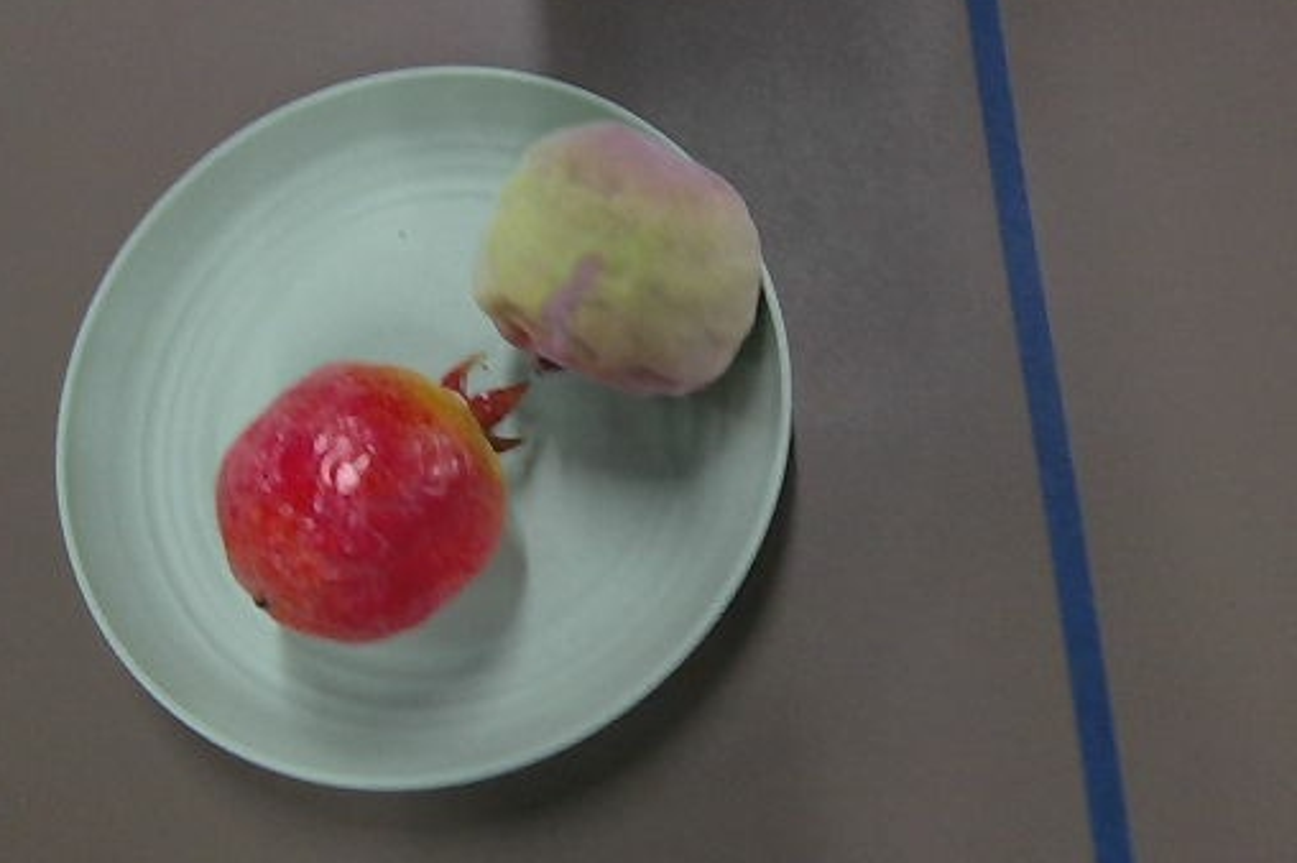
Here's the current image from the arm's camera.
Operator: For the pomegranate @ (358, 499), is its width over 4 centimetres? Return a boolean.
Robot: true
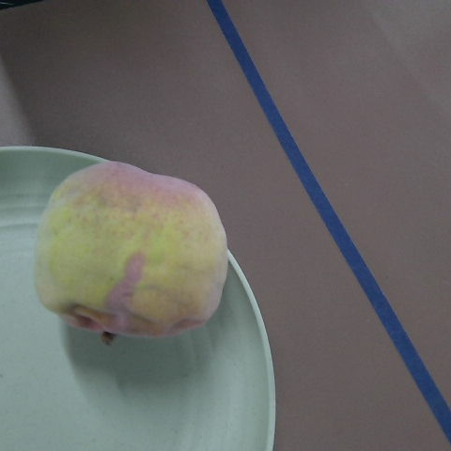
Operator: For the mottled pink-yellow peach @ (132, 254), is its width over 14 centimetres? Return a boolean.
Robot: false
